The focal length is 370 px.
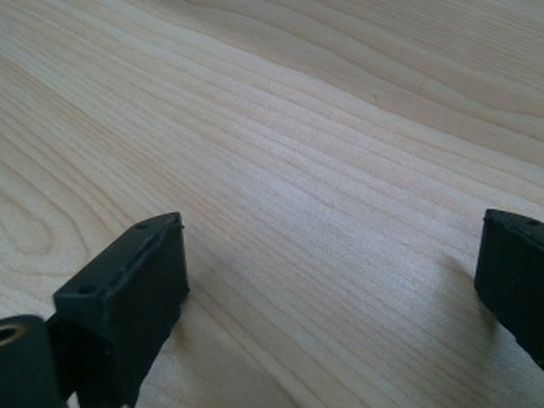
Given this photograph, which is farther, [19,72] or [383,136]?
[19,72]

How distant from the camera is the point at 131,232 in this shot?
0.078 metres

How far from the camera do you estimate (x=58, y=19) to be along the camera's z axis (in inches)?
6.45

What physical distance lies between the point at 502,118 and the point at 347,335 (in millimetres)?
95

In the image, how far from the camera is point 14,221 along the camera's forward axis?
4.58 inches

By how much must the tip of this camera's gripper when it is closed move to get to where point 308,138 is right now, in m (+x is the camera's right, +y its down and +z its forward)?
(-0.005, -0.029, 0.014)

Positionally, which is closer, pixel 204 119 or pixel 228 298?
pixel 228 298

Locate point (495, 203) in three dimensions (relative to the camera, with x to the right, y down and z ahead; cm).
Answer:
(6.9, 0.0, 10.9)

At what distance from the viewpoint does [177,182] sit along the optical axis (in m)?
0.120

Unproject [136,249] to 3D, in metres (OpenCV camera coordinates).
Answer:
(-0.025, 0.008, 0.070)

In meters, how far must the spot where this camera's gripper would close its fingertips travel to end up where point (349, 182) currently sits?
0.016

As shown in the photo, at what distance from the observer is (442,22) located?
0.151m

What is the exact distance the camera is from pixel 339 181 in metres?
0.116

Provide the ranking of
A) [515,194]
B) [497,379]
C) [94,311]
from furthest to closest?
[515,194] > [497,379] > [94,311]

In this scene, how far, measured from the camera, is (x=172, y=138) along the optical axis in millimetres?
129

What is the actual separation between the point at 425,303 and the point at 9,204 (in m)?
0.127

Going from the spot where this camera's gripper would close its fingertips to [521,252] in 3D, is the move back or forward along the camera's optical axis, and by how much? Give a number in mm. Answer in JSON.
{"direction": "back", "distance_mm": 42}

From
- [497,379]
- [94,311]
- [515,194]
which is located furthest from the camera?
[515,194]

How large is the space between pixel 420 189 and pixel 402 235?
18 millimetres

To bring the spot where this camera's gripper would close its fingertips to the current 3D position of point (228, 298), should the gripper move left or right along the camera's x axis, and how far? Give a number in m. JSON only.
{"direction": "left", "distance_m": 0.029}

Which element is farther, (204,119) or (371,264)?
(204,119)

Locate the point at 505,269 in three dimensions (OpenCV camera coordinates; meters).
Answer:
(0.049, 0.014, 0.074)

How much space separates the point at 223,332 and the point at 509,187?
0.317 feet

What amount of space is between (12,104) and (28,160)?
2.9 cm

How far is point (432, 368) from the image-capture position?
89 mm

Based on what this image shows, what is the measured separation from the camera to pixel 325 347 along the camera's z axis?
93 mm

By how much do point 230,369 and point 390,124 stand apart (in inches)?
3.63
